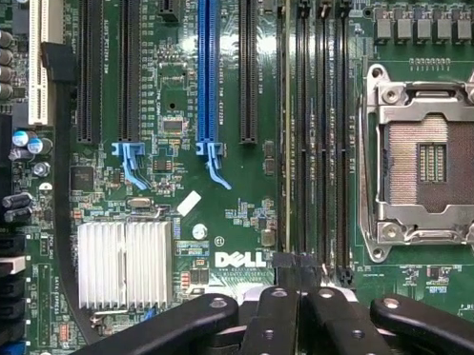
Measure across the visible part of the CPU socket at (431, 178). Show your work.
Actual size ≈ 8.3 cm
Opposite edges: (430, 81), (433, 243)
Size in pixels = √((433 − 430)² + (243 − 81)²) = 162 px
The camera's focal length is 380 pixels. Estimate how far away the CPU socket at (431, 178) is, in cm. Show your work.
Depth = focal length × actual size / size in pixels = 380 × 8.3 / 162 = 19.5 cm
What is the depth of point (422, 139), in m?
0.20
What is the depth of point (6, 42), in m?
0.19
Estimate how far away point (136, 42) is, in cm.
19.6
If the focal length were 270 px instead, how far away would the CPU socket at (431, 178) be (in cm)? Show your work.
Depth = focal length × actual size / size in pixels = 270 × 8.3 / 162 = 13.8 cm
